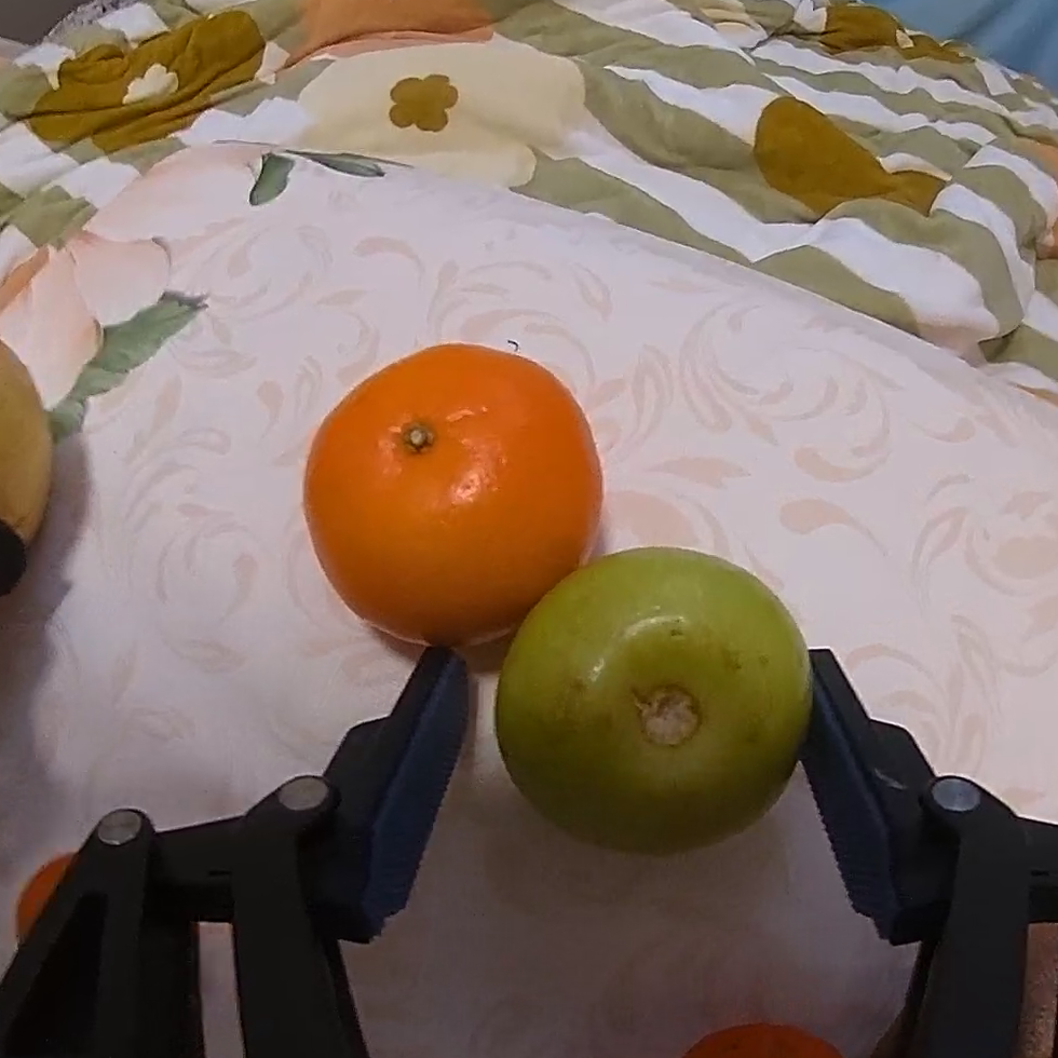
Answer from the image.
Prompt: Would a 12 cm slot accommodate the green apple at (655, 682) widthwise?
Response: yes

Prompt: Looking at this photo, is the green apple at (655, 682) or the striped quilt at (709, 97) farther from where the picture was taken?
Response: the striped quilt

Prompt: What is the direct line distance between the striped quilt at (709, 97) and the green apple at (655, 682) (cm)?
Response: 58.3 cm

